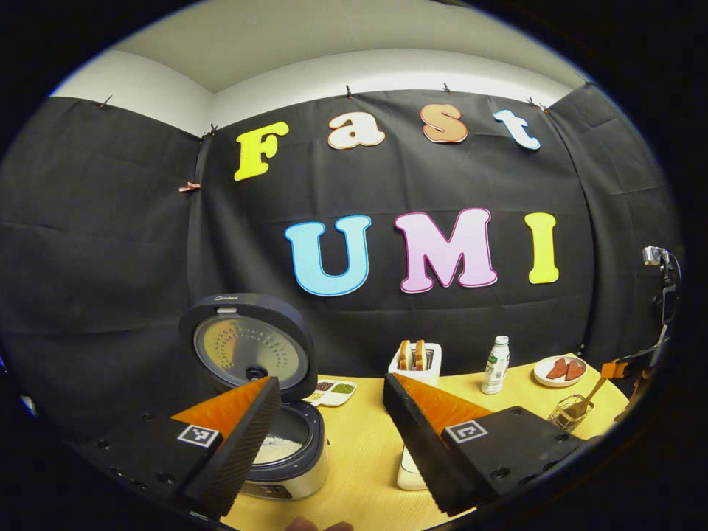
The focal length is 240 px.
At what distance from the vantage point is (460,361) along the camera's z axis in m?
0.755

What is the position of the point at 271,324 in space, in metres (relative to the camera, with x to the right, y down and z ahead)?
(-0.120, 0.100, 0.324)

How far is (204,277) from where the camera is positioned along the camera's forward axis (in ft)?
3.116

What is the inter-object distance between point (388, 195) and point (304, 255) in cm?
41.7

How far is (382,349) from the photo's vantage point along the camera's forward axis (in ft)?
2.751

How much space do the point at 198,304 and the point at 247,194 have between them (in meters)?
0.805

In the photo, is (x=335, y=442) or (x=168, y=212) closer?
(x=335, y=442)

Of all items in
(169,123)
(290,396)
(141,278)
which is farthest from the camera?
(169,123)

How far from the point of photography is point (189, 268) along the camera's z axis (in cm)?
92.7

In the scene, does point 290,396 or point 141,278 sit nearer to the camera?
point 290,396

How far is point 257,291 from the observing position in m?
0.913

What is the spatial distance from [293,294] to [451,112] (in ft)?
3.772

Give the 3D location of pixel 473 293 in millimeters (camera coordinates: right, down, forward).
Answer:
(432, 109, 764)

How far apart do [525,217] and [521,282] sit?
272mm

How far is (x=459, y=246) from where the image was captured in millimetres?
786

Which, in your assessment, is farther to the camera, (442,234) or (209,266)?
(209,266)

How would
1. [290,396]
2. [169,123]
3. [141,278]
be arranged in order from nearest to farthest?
[290,396] → [141,278] → [169,123]

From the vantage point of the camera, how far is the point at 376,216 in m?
0.864

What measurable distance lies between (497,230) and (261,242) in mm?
936

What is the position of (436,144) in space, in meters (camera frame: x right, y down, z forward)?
(0.354, -0.559, 0.808)

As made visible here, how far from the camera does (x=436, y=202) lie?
0.809m

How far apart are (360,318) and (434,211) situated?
52.6 centimetres

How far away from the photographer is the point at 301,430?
340mm
